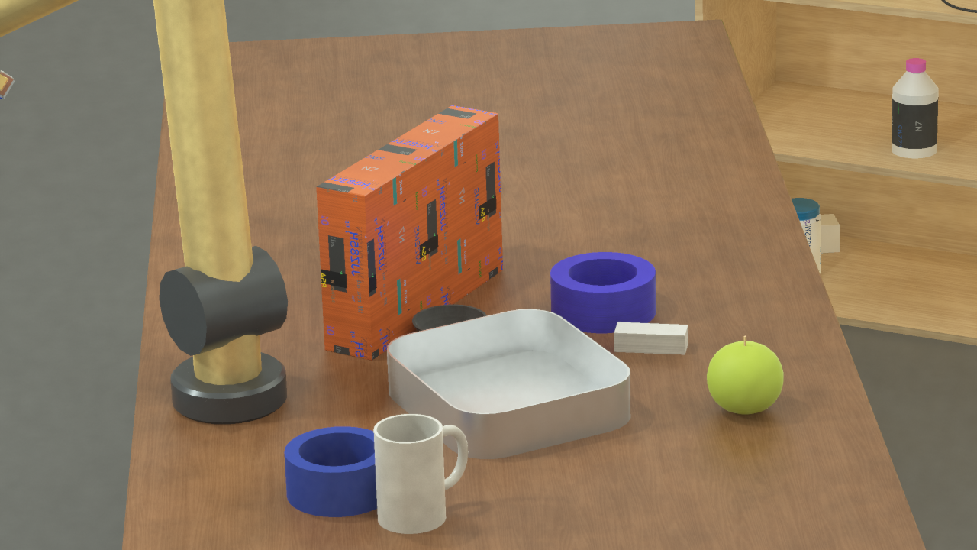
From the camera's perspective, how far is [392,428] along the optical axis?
3271 millimetres

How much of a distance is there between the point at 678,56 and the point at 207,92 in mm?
1246

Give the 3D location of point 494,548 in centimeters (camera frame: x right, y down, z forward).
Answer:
(0.5, 25.9, 321.7)

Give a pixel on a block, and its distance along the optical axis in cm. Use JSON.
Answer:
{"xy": [651, 338], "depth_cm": 361.7}

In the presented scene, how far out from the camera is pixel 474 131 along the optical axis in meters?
3.735

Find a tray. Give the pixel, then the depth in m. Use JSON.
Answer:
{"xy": [511, 382], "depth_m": 3.559}

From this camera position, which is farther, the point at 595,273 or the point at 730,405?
the point at 595,273

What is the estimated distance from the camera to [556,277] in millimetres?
3701

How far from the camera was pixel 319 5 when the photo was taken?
265.93 inches

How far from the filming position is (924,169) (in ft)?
16.673

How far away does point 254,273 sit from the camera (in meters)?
3.474

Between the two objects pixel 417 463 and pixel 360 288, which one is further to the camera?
pixel 360 288

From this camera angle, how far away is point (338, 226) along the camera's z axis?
3.586 metres

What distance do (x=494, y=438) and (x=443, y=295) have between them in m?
0.382

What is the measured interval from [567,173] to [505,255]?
270 millimetres

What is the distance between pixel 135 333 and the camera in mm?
5269

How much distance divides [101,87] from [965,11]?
1983 millimetres

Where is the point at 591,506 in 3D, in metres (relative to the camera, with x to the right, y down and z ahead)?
(0.101, 0.225, 3.293)

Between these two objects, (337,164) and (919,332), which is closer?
(337,164)
